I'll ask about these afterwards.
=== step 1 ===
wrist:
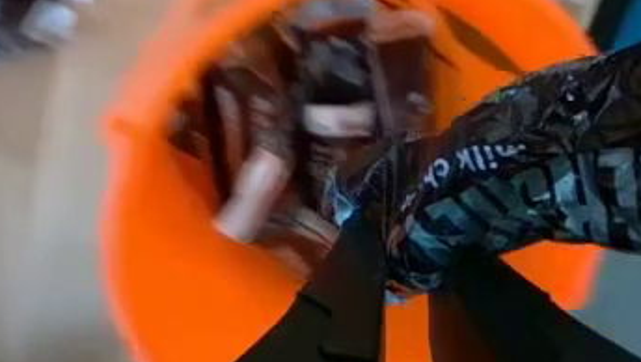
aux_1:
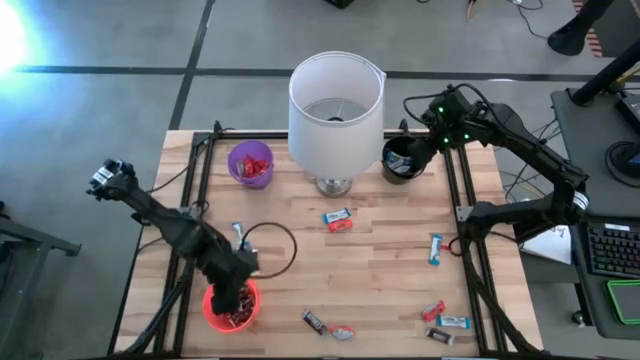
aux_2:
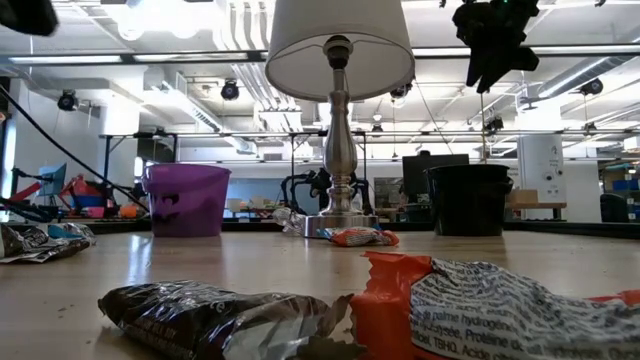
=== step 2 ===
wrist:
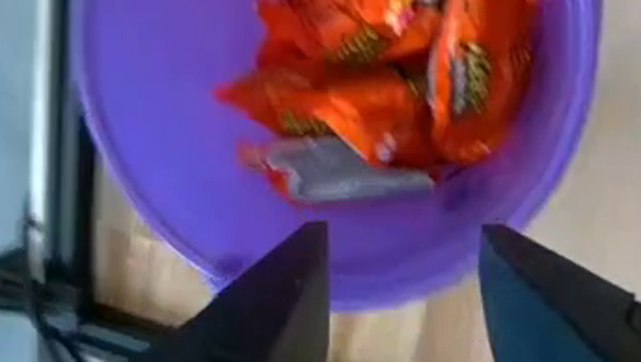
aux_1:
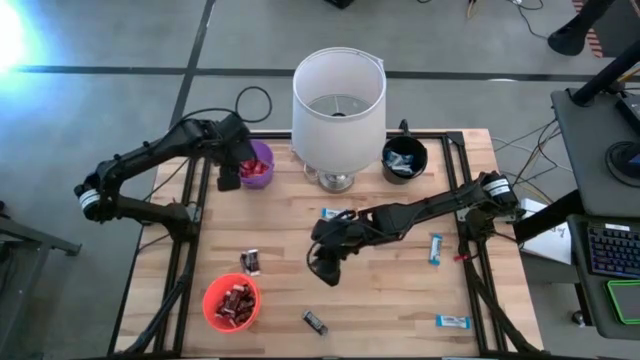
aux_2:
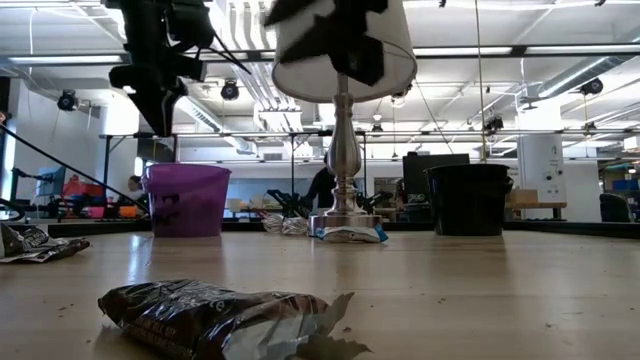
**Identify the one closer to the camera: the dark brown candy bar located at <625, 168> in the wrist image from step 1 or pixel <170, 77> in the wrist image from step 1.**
dark brown candy bar located at <625, 168> in the wrist image from step 1

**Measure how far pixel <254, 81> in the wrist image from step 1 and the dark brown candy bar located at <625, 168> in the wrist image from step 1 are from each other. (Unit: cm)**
14.9

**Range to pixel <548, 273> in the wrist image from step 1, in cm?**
19.7

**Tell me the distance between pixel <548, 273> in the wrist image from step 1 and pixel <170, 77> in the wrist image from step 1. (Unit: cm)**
13.8

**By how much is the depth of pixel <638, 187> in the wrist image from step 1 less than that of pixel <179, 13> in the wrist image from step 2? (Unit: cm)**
13.9

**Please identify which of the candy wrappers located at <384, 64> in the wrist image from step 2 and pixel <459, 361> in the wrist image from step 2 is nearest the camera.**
candy wrappers located at <384, 64> in the wrist image from step 2

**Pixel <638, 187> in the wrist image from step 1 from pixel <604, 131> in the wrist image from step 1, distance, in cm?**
0.8

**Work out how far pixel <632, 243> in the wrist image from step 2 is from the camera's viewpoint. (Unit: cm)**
25.3

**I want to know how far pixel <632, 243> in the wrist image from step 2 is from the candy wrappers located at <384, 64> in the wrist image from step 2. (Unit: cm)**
13.7

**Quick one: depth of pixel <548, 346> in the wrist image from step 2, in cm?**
7.7

